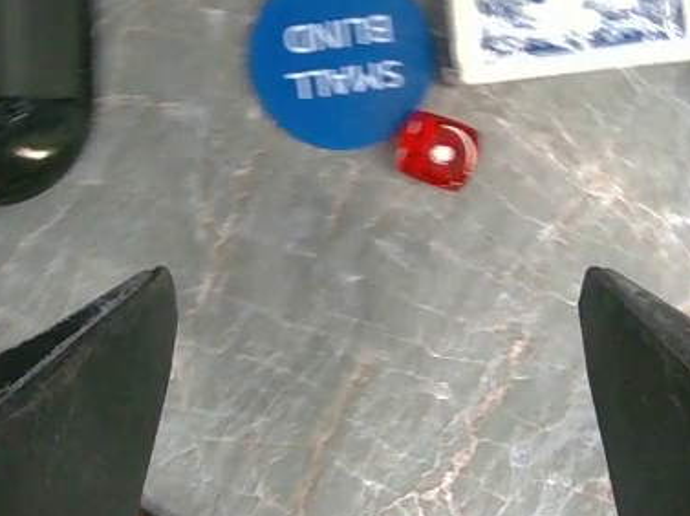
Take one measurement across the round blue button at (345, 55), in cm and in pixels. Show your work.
Actual span ~ 4.8 cm
Opposite edges: (256, 91), (425, 24)
Span in the image = sqrt((425 - 256)**2 + (91 - 24)**2) = 182 px
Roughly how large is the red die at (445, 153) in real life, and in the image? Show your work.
Actual span ~ 2.1 cm
Opposite edges: (400, 136), (474, 164)
Span in the image = sqrt((474 - 400)**2 + (164 - 136)**2) = 79 px
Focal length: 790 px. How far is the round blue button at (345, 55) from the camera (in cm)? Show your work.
Depth = focal length * actual span / span in the image = 790 * 4.8 / 182 = 20.8 cm
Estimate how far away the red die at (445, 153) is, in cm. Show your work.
Depth = focal length * actual span / span in the image = 790 * 2.1 / 79 = 21.0 cm
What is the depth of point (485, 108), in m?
0.22
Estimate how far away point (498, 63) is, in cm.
19.8
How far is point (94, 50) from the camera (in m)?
0.21
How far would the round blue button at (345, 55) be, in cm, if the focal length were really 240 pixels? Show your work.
Depth = focal length * actual span / span in the image = 240 * 4.8 / 182 = 6.3 cm
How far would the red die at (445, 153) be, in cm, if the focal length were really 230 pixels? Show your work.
Depth = focal length * actual span / span in the image = 230 * 2.1 / 79 = 6.1 cm
